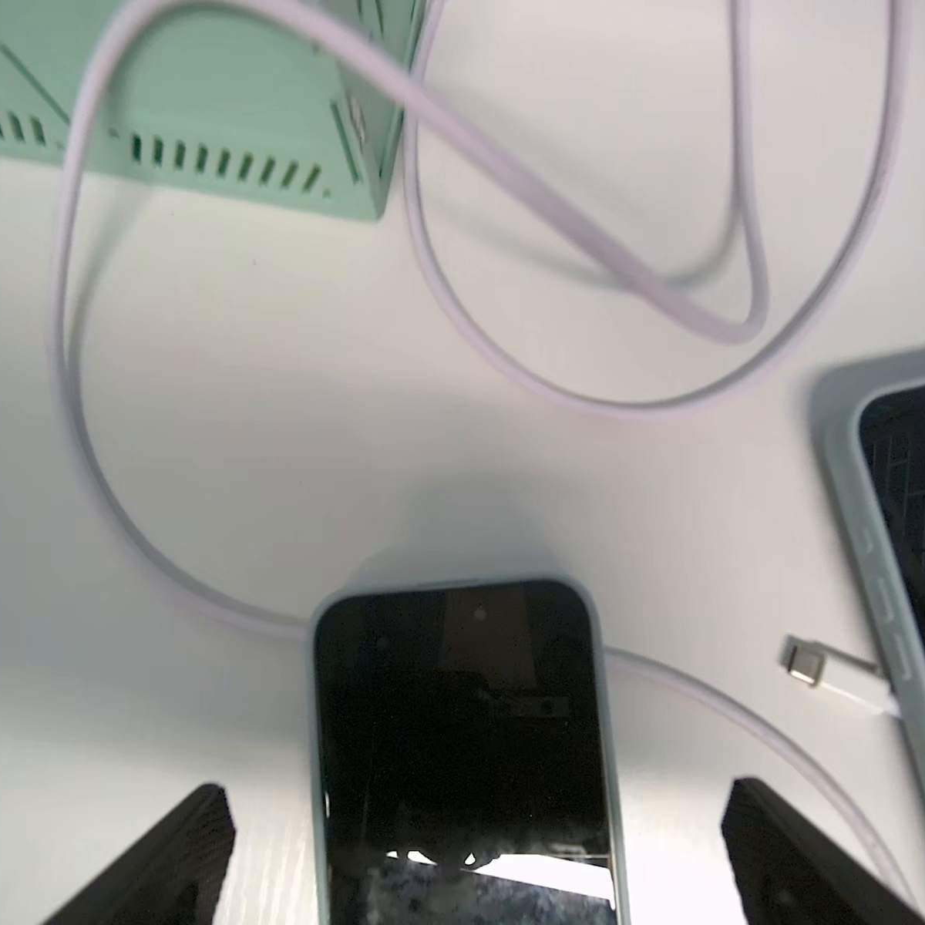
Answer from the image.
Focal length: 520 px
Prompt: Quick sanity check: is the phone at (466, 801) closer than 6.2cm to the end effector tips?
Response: yes

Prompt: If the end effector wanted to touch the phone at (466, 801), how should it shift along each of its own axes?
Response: left: 0.3cm, down: 2.7cm and forward: 1.6cm

